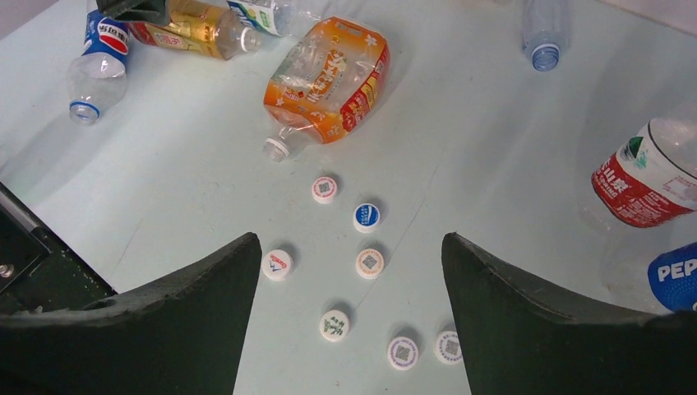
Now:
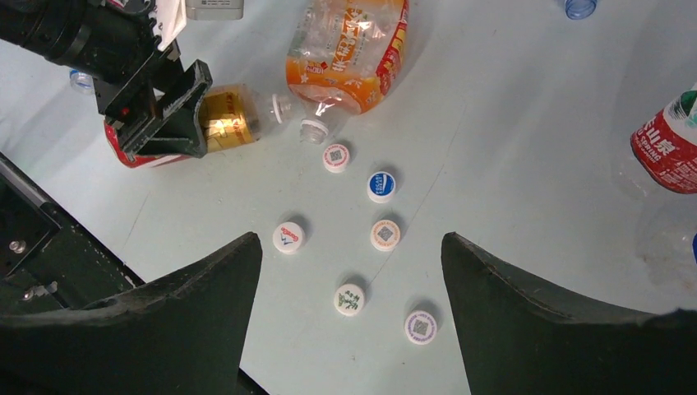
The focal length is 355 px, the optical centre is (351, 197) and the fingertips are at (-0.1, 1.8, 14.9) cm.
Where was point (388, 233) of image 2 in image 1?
[372, 262]
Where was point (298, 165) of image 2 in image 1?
[288, 196]
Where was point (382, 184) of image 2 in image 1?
[367, 215]
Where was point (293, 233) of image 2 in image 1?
[281, 260]
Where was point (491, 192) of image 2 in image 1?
[470, 224]
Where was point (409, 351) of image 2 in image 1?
[392, 377]
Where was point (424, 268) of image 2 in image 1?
[406, 295]
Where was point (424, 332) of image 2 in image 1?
[406, 357]
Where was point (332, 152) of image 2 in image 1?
[321, 184]
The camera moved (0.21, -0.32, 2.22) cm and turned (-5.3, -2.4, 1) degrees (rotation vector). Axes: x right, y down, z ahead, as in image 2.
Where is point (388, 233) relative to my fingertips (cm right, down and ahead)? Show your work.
Same point in image 1: (372, 262)
Lens distortion: small
Without the rotation = (372, 262) rotated by (5.3, 2.4, -1) degrees = (387, 228)
Parallax in y = 228 − 233 = -5 px, too small to triangulate
Depth by eye ≈ 34.6 cm
Right of the camera = (x − centre x) × depth ÷ focal length = (388 − 351) × 34.6 ÷ 355 = 3.6 cm
Down from the camera = (y − centre y) × depth ÷ focal length = (233 − 197) × 34.6 ÷ 355 = 3.5 cm
Offset = (right, down, depth) − fingertips = (3.6, 3.5, 34.6) − (-0.1, 1.8, 14.9) = (3.7, 1.7, 19.7) cm
Would closing now pinch that exact spot? no
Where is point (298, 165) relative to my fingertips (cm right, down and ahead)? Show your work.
Same point in image 1: (288, 196)
Lens distortion: small
Without the rotation = (288, 196) rotated by (5.3, 2.4, -1) degrees = (303, 164)
Parallax in x = 303 − 298 = 5 px, too small to triangulate
Depth by eye ≈ 38.9 cm
Right of the camera = (x − centre x) × depth ÷ focal length = (298 − 351) × 38.9 ÷ 355 = -5.8 cm
Down from the camera = (y − centre y) × depth ÷ focal length = (165 − 197) × 38.9 ÷ 355 = -3.5 cm
Offset = (right, down, depth) − fingertips = (-5.8, -3.5, 38.9) − (-0.1, 1.8, 14.9) = (-5.7, -5.3, 24.0) cm
Would closing now pinch that exact spot? no
